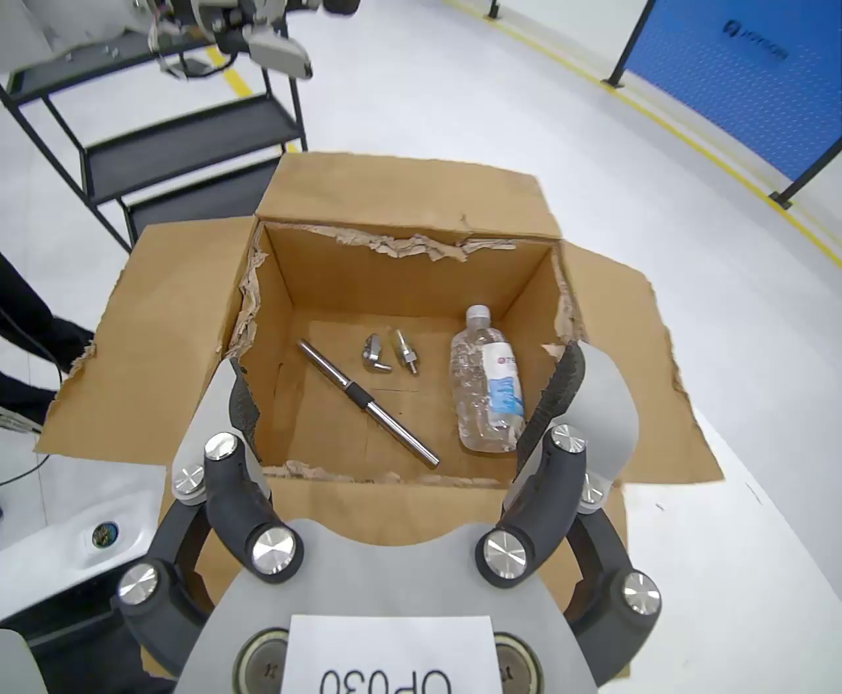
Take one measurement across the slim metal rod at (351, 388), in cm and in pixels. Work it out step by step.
Actual size ~ 22.1 cm
Edges: (300, 342), (436, 466)
Size in pixels = sqrt((436 - 300)**2 + (466 - 342)**2) = 184 px
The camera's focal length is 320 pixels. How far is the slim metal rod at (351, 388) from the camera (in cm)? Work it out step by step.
Distance from the camera = focal length * actual size / size in pixels = 320 * 22.1 / 184 = 38.4 cm
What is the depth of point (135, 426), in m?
0.222
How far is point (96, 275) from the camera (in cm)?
115.7
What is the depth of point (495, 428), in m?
0.330
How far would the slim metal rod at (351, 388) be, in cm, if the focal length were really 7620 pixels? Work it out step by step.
Distance from the camera = focal length * actual size / size in pixels = 7620 * 22.1 / 184 = 915.2 cm
